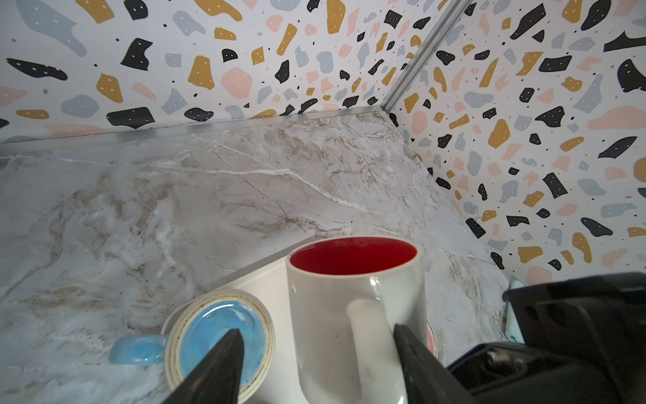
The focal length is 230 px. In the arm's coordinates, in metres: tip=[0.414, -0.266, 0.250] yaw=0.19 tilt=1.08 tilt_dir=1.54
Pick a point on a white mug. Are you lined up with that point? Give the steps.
White mug: at (352, 290)
Where the gripper would land if it went straight down: (295, 344)
Offset right in the image ≈ 0.014 m
Offset up in the image ≈ 0.018 m
Image right, in the arm's axes = (cos(yaw), sin(yaw)) = (cos(0.19), sin(0.19)) = (0.982, 0.189)
Image up, in the arm's axes = (-sin(yaw), cos(yaw)) = (-0.189, 0.982)
Move = offset right × image right + offset up × image up = 0.014 × (0.982, 0.189) + 0.018 × (-0.189, 0.982) = (0.010, 0.020) m
New position = tip + move = (0.414, -0.266) + (0.010, 0.020) = (0.424, -0.246) m
Length of the move = √(0.010² + 0.020²) = 0.022 m
Lined up (within 0.02 m)? 0.022 ≥ 0.02, so no
